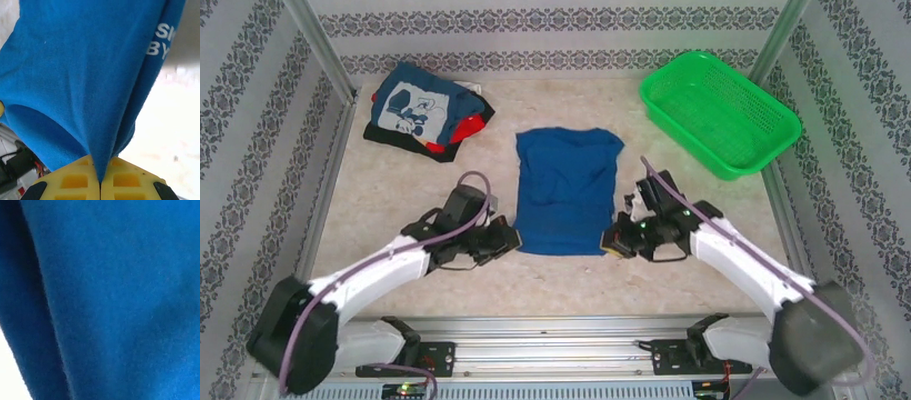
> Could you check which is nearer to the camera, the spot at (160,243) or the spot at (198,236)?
The spot at (160,243)
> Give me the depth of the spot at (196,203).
Around 22.3 centimetres
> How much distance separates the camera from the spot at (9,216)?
Around 13.6 centimetres
